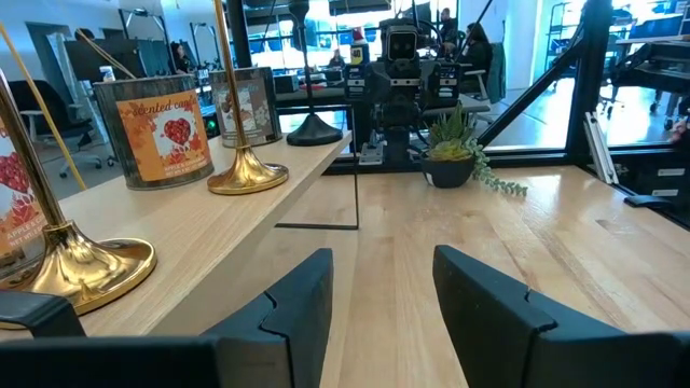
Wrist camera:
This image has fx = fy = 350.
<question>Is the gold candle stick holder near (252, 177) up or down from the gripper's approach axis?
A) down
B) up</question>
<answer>A</answer>
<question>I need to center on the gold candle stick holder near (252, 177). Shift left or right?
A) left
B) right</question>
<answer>A</answer>
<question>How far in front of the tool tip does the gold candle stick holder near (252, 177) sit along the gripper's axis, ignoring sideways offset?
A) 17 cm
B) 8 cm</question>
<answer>A</answer>
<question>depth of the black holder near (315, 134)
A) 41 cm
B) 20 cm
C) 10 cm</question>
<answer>A</answer>
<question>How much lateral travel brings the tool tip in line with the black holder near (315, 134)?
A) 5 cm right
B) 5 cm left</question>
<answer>B</answer>
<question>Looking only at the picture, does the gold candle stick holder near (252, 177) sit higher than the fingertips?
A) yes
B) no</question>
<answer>A</answer>
